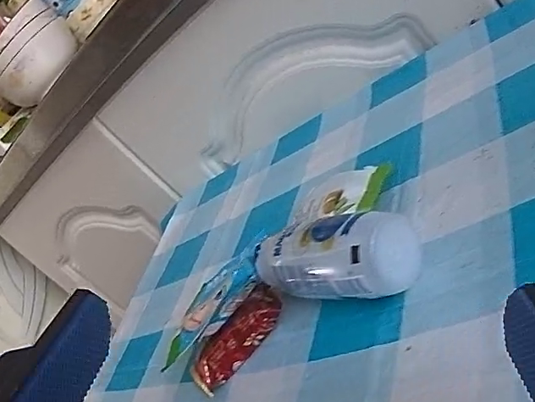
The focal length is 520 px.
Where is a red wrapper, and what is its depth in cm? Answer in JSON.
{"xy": [254, 318], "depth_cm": 28.6}
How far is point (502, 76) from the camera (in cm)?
32.1
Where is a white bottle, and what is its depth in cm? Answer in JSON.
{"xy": [352, 254], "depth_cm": 23.0}
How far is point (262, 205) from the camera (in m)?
0.434
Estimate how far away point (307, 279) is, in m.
0.253
